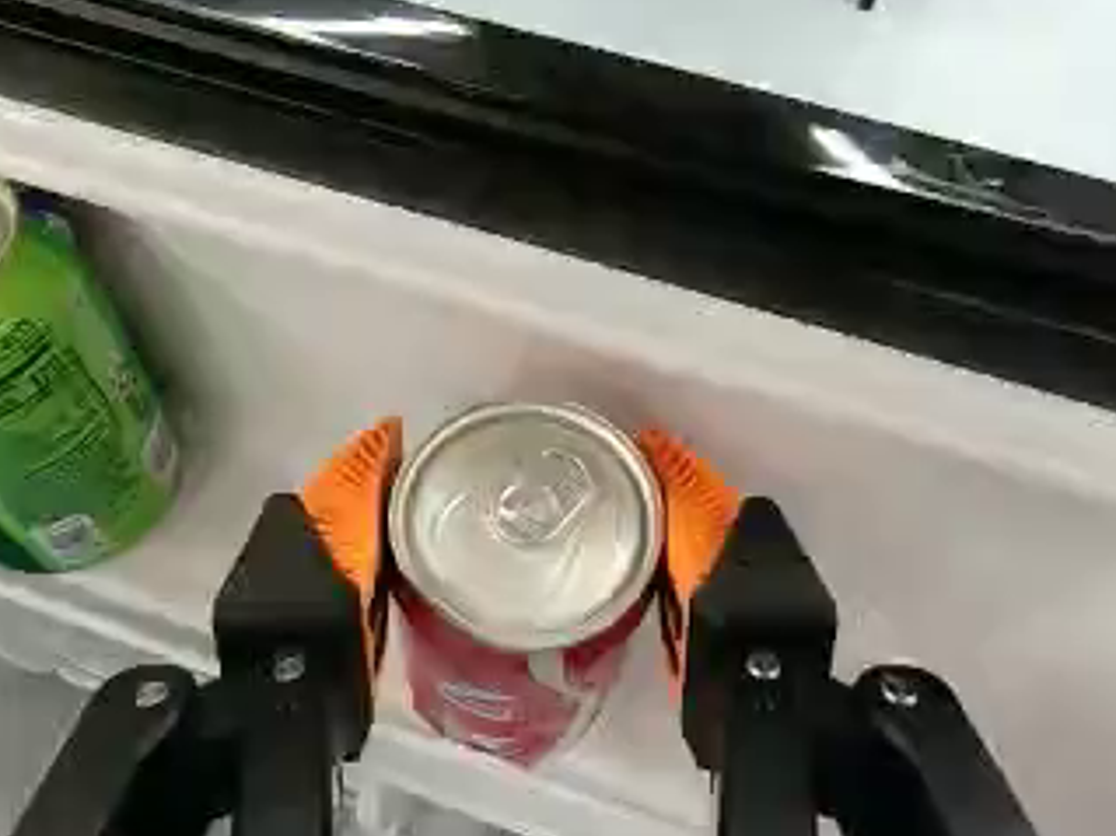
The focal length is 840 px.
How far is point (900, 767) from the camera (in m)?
0.113
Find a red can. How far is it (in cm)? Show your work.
Pixel: (526, 508)
Endpoints: (407, 582), (648, 582)
Apparent size = 648 - 407 = 241 px
Real size ≈ 4.5 cm
Depth = focal length * real size / apparent size = 840 * 4.5 / 241 = 15.7 cm
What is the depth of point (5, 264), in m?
0.169
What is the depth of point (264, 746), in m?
0.114
